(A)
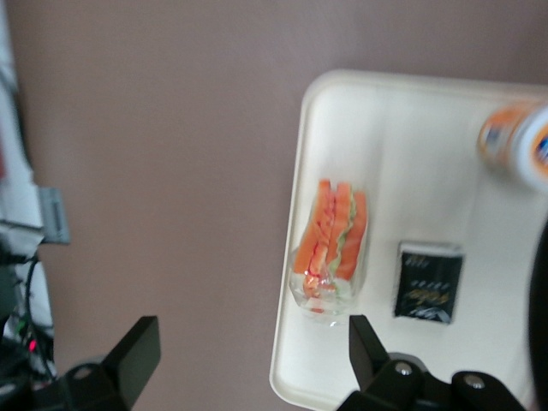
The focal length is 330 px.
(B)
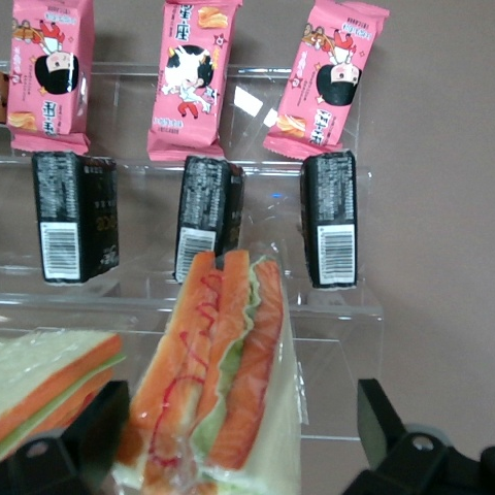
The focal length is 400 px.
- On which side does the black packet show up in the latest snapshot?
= left
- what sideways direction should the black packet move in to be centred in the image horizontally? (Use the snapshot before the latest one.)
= left
